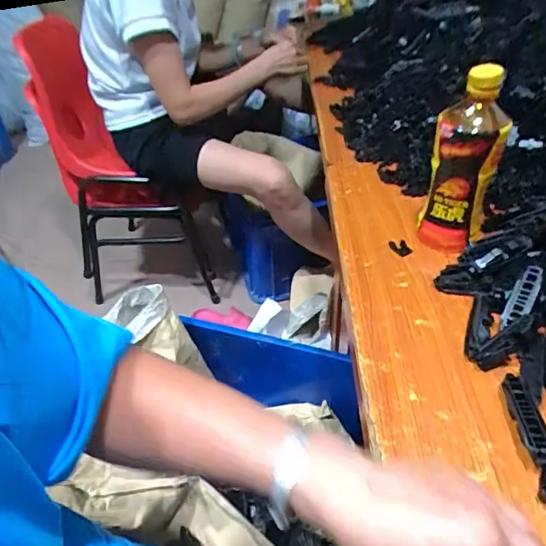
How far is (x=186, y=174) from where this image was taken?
3.449 ft

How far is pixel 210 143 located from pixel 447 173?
0.651m

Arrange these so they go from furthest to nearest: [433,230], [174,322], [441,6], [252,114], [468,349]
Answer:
[252,114] > [441,6] > [174,322] > [433,230] > [468,349]

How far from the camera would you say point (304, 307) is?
1.092 metres

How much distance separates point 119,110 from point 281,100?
58.2 cm

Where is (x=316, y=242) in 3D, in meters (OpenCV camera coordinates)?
(0.107, -0.073, 1.151)

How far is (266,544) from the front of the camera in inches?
25.82

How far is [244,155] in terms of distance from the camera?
1.005m

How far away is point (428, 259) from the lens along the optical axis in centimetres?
55.5

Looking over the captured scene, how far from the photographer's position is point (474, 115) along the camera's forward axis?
48.6cm

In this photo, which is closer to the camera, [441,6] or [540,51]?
[540,51]

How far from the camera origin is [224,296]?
4.595ft

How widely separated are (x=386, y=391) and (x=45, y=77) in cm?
134.1

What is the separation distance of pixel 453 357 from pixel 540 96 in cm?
40.4

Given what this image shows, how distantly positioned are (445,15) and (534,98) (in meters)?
0.424

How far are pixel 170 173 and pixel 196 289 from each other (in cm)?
49.2

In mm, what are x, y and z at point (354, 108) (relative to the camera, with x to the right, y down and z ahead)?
(149, -300, 861)

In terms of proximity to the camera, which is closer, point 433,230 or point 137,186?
point 433,230

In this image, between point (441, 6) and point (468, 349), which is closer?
point (468, 349)

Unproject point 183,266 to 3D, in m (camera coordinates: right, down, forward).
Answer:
(-0.278, -0.019, 1.472)

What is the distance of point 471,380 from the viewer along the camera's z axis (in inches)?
16.68

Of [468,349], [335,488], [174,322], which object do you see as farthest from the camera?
[174,322]

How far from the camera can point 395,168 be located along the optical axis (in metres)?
0.702
